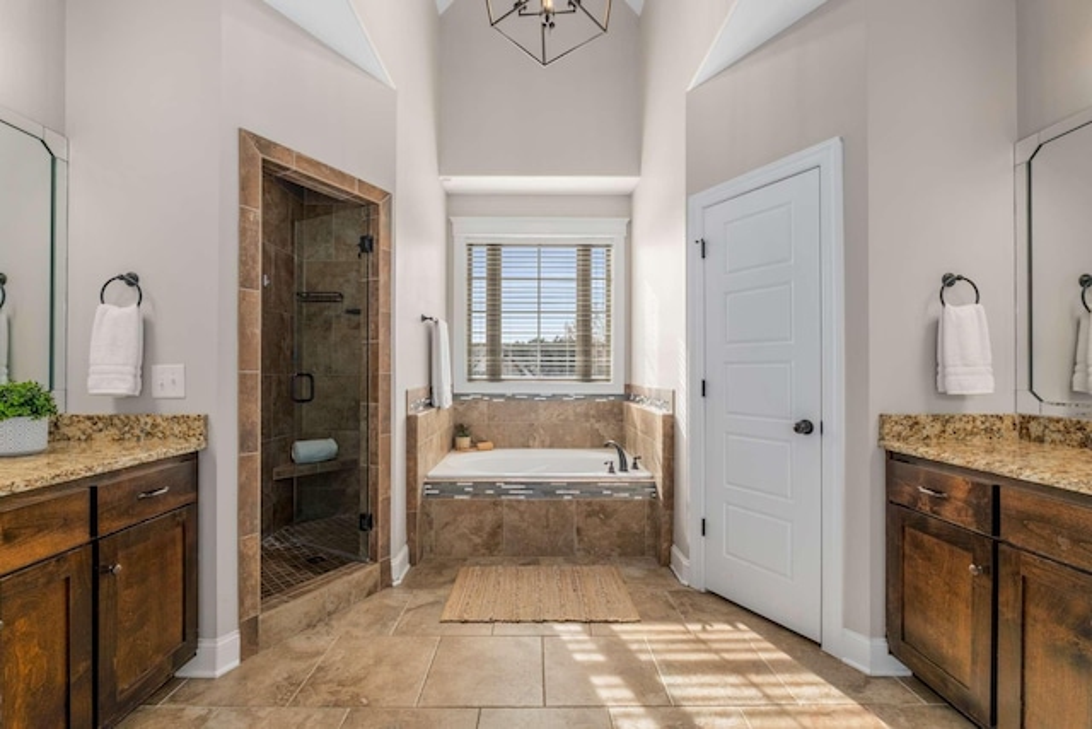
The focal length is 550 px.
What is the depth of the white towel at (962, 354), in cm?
215.8
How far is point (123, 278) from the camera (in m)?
2.180
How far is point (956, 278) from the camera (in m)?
2.234
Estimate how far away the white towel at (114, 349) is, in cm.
209.2
